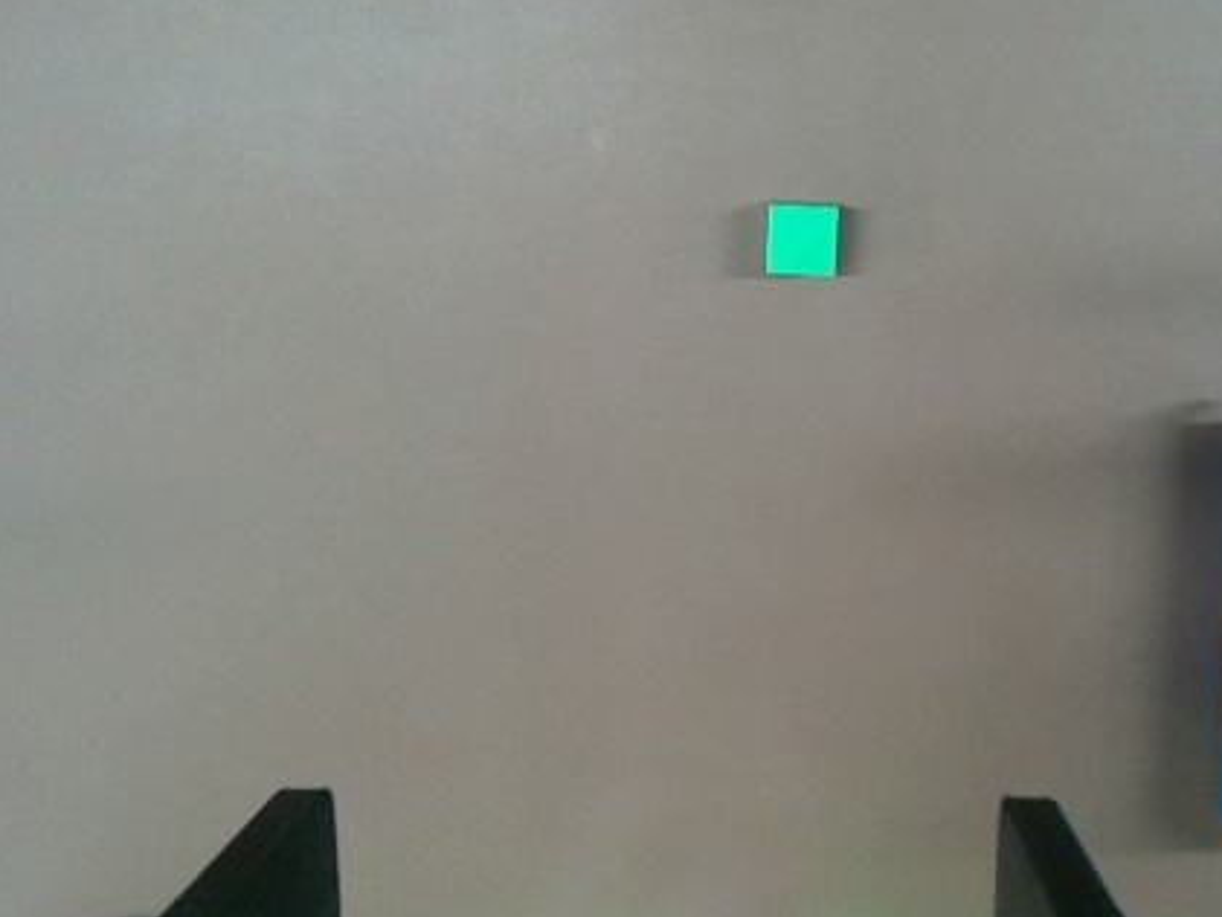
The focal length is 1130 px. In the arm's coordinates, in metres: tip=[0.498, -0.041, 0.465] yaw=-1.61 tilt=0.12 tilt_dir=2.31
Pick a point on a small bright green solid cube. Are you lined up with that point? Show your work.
Small bright green solid cube: at (805, 227)
Spot straight below the gripper: (794, 407)
Offset right in the picture ≈ 0.008 m
Offset up in the picture ≈ 0.097 m
Picture right, in the arm's axes = (cos(yaw), sin(yaw)) = (cos(-1.61), sin(-1.61)) = (-0.039, -0.999)
Picture up, in the arm's axes = (-sin(yaw), cos(yaw)) = (0.999, -0.039)
Move = offset right * picture right + offset up * picture up = 0.008 * (-0.039, -0.999) + 0.097 * (0.999, -0.039) = (0.097, -0.012) m
New position = tip + move = (0.498, -0.041) + (0.097, -0.012) = (0.595, -0.053) m
Length of the move = sqrt(0.097^2 + (-0.012)^2) = 0.098 m
Lined up (within 0.02 m)? 0.098 >= 0.02, so no
